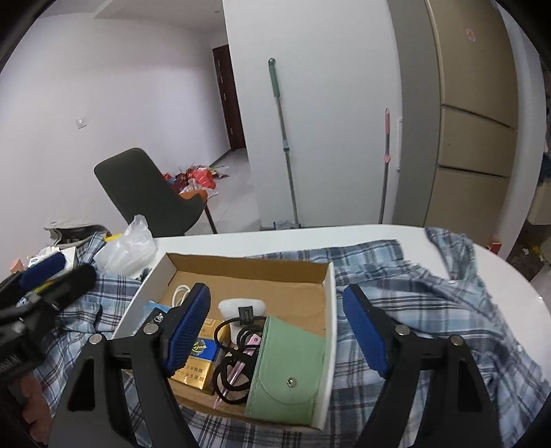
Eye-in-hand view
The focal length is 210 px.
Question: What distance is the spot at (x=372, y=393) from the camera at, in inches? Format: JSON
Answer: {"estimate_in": 5.6}

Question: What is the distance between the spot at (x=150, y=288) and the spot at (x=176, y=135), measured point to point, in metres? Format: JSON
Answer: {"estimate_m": 2.667}

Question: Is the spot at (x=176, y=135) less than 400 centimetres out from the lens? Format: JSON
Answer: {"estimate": true}

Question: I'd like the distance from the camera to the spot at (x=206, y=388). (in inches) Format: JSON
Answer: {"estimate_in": 6.0}

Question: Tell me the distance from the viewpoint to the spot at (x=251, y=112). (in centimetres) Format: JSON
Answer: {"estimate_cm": 109.1}

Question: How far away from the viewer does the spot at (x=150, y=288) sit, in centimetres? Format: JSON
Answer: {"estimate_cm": 24.9}

